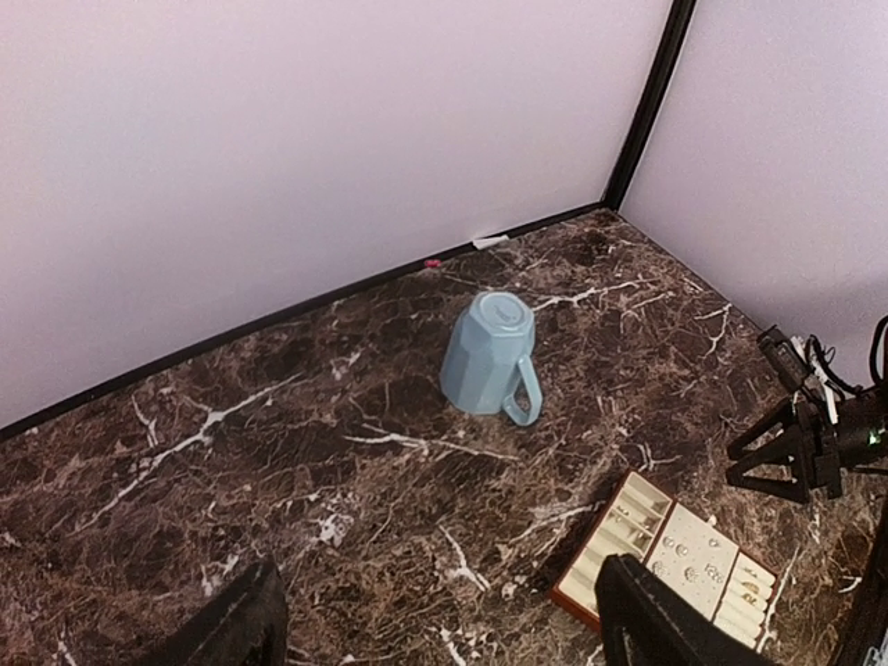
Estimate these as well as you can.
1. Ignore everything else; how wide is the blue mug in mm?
79
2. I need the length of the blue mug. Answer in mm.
122
